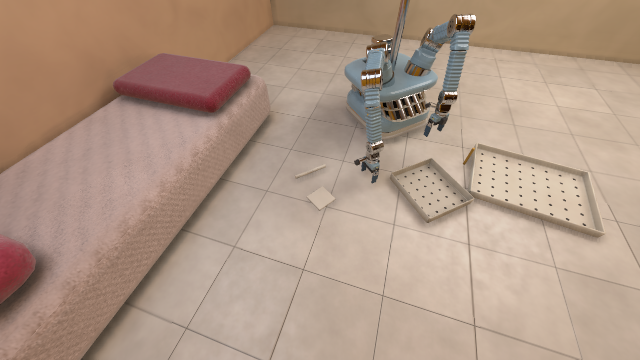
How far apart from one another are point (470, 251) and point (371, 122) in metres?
0.770

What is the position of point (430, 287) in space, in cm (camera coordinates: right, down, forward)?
(47.7, 46.4, 105.7)

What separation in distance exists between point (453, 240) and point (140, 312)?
4.681 ft

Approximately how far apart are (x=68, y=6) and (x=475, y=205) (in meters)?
2.347

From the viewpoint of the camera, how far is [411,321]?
976mm

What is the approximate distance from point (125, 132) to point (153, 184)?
447 millimetres

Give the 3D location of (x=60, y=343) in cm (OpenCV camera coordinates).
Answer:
(-83.8, 52.8, 79.1)

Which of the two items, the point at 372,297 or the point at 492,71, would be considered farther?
the point at 492,71

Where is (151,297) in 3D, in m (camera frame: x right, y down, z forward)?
(-0.720, 0.502, 1.046)

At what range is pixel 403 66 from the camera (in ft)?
5.331

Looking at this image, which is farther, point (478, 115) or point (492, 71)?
point (492, 71)

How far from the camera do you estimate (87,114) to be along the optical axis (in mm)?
1423

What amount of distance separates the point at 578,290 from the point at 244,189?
5.365 feet

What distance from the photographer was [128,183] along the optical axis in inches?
40.88

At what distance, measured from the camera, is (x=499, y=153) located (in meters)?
1.559

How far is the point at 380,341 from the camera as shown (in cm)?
93.4

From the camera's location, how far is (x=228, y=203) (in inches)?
53.31

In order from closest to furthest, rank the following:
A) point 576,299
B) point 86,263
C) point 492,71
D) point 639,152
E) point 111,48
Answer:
1. point 86,263
2. point 576,299
3. point 111,48
4. point 639,152
5. point 492,71

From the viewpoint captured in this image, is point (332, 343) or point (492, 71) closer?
point (332, 343)

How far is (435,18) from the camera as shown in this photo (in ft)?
8.375

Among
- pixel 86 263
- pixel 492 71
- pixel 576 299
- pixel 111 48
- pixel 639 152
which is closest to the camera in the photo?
pixel 86 263

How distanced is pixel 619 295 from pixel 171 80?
2.381 meters

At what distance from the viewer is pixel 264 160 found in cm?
156.5
